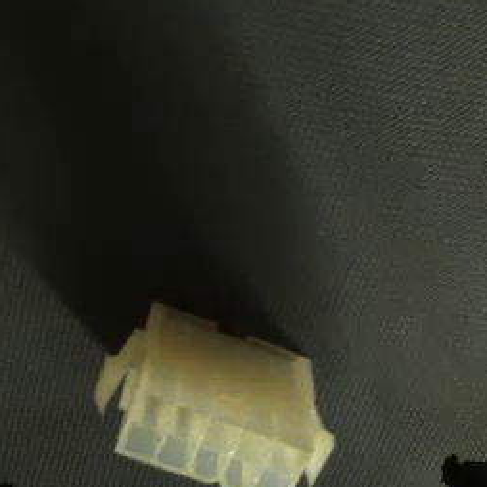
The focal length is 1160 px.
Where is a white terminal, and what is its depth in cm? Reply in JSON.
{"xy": [211, 411], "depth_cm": 14.8}
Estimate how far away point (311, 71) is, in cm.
14.7
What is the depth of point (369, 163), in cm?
15.3
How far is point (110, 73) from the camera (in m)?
0.147
